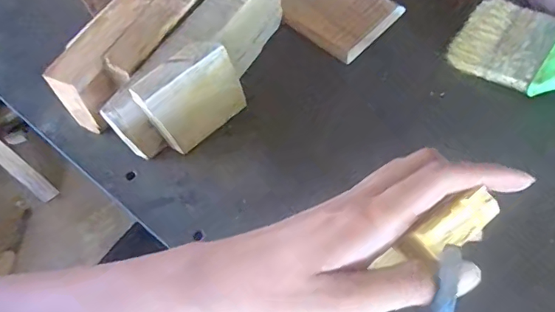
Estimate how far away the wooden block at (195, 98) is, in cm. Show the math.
Opposite edges: (152, 124), (232, 61)
Physical size ≈ 6.9 cm
Apparent size = √((232 − 152)² + (124 − 61)²) = 102 px
Focal length ≈ 490 px
Depth = focal length × physical size ÷ apparent size = 490 × 6.9 ÷ 102 = 33.1 cm
